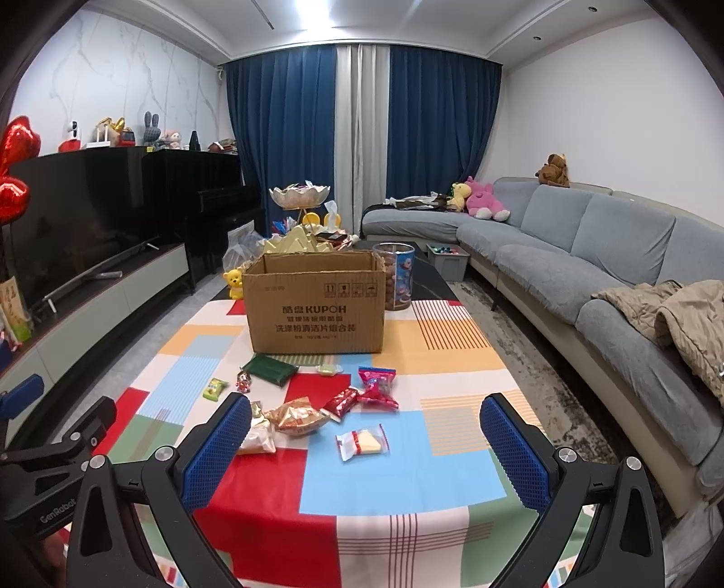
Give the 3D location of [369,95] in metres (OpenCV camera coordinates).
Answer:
(0.035, -2.235, 2.257)

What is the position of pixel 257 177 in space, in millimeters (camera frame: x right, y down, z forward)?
(-1162, -1436, 2586)

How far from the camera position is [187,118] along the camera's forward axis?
176.6 cm

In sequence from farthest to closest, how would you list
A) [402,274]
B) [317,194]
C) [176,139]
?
[176,139] → [317,194] → [402,274]

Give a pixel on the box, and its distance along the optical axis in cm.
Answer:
(315, 303), 43.6 cm

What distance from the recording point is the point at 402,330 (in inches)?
22.49

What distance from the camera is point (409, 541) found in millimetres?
210

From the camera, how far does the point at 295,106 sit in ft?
7.347

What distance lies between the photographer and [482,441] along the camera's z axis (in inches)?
12.27

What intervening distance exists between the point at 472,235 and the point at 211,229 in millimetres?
1993

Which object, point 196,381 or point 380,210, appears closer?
point 196,381

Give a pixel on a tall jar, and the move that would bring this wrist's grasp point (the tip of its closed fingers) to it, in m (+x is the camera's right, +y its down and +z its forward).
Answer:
(396, 276), offset (0.067, -0.114, 0.489)

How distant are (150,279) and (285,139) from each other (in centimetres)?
197.1

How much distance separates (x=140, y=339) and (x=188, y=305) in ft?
1.555

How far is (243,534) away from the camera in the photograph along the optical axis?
0.209m

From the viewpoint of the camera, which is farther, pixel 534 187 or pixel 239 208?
pixel 239 208

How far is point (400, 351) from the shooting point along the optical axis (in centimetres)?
50.6

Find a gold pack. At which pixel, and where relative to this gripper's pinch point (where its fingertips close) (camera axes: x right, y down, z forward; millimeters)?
(297, 417), offset (-83, 90, 180)

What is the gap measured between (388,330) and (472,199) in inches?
92.18

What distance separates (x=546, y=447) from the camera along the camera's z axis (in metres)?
0.067

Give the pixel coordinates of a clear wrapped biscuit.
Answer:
[362, 442]
